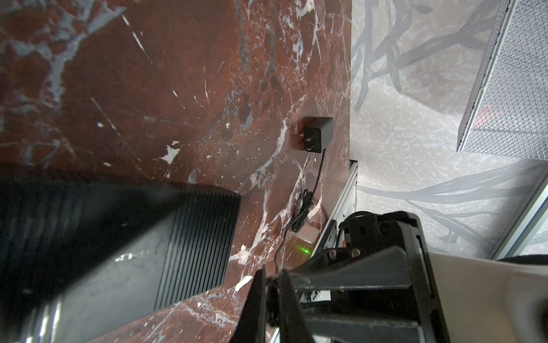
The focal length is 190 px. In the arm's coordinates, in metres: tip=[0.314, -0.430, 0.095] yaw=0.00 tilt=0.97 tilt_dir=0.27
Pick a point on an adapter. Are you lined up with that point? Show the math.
Adapter: pixel (318, 130)
Spot straight below the gripper: (201, 243)
Error right in the picture ~ 0.190 m
Error up in the picture ~ 0.060 m
Picture right, in the arm's axes = (cos(yaw), sin(yaw)) = (cos(0.00), sin(0.00)) = (1.000, 0.000)
Picture up, in the arm's axes = (-sin(yaw), cos(yaw)) = (0.000, 1.000)
Move = error right * picture right + error up * picture up = 0.190 * (1.000, 0.000) + 0.060 * (0.000, 1.000) = (0.190, 0.060) m
New position = tip + move = (0.314, -0.430) + (0.190, 0.060) = (0.504, -0.370) m
Length of the move = sqrt(0.190**2 + 0.060**2) = 0.199 m
Lined up (within 0.02 m)? 0.199 >= 0.02, so no
